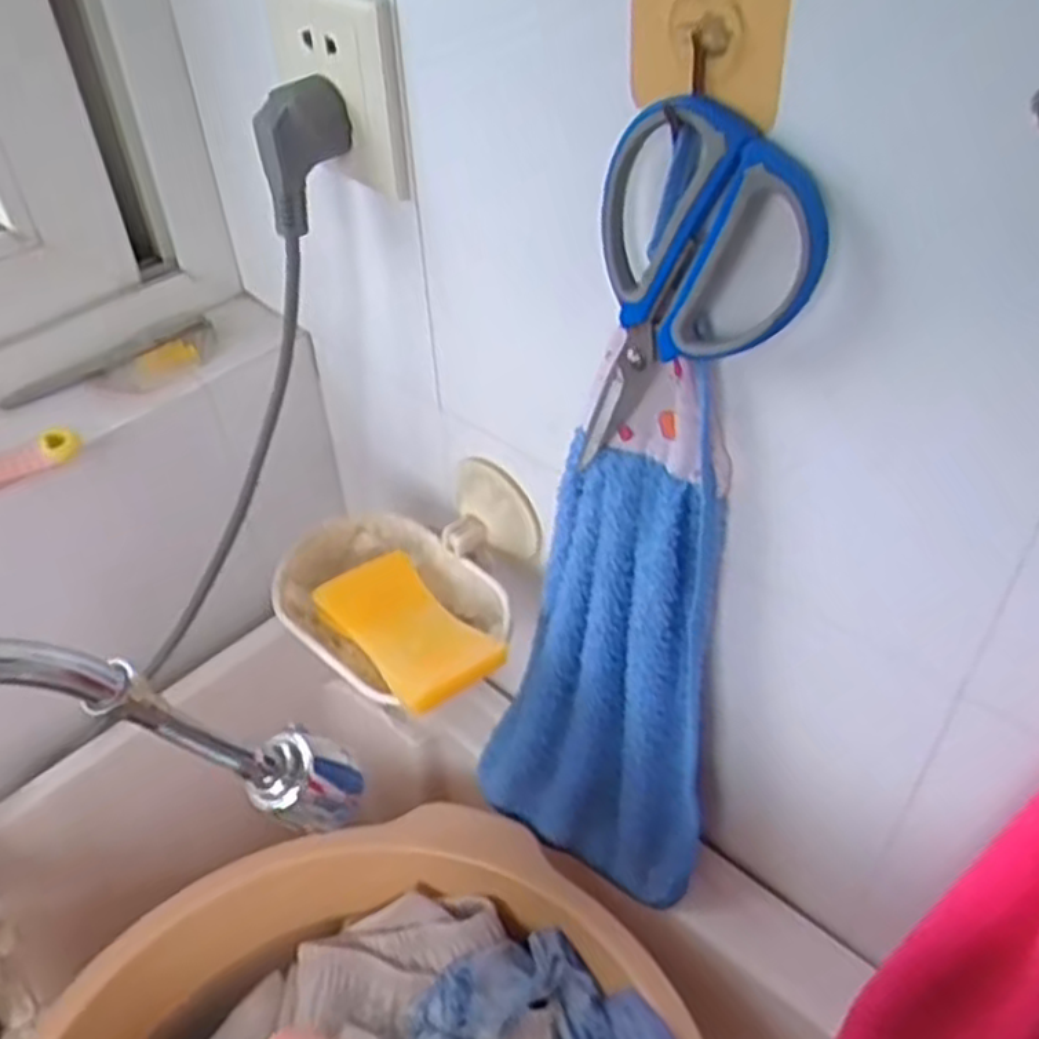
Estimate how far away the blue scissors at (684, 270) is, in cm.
35.7
